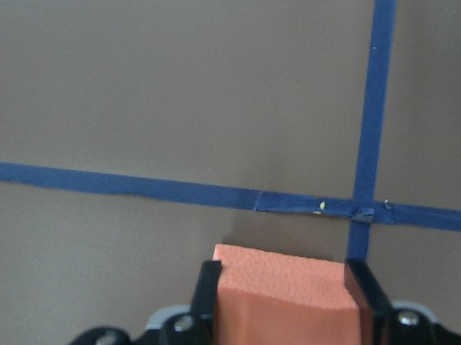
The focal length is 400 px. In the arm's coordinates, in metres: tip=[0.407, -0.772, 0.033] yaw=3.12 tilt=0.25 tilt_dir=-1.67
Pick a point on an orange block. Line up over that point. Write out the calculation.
Orange block: at (285, 287)
Where the gripper would land: (282, 282)
Offset right in the picture ≈ 0.000 m
Offset up in the picture ≈ 0.001 m
Picture right, in the arm's axes = (cos(yaw), sin(yaw)) = (cos(3.12), sin(3.12)) = (-1.000, 0.022)
Picture up, in the arm's axes = (-sin(yaw), cos(yaw)) = (-0.022, -1.000)
Move = offset right · picture right + offset up · picture up = 0.000 · (-1.000, 0.022) + 0.001 · (-0.022, -1.000) = (0.000, -0.001) m
Target = tip + move = (0.407, -0.772) + (0.000, -0.001) = (0.407, -0.773) m
Distance to move = √(0.000² + (-0.001)²) = 0.001 m
Lined up before the move (within 0.02 m)? 0.001 < 0.02, so yes
